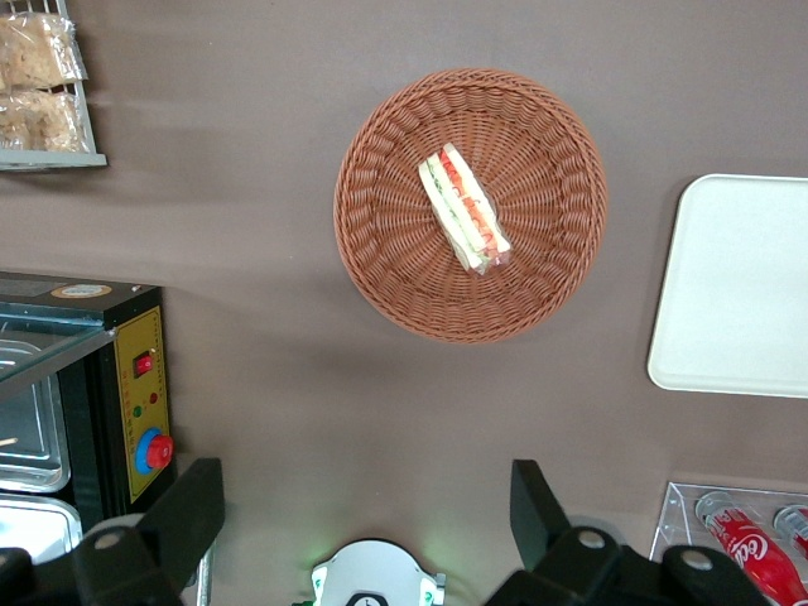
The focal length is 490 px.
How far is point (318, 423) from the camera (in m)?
0.68
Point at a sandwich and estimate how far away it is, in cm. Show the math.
Location: (463, 208)
Edge pixels: (439, 222), (487, 198)
Span in pixels = √((487 − 439)² + (222 − 198)²) = 54 px
Physical span ≈ 5.6 cm
Depth = focal length × physical span / span in pixels = 490 × 5.6 / 54 = 50.8 cm
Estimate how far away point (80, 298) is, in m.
0.55
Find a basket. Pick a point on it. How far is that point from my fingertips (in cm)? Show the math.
Where the fingertips would meet: at (371, 466), depth ≈ 16.3 cm
Basket: at (379, 264), depth ≈ 58.2 cm
Forward = object depth − fingertip depth = 58.2 − 16.3 = 41.9 cm
Right of the fingertips ≈ -2.1 cm
Down from the fingertips ≈ -10.6 cm
Distance = √(forward² + right² + down²) = √(41.9² + (-2.1)² + (-10.6)²) = 43.3 cm
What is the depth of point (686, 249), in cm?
57.6
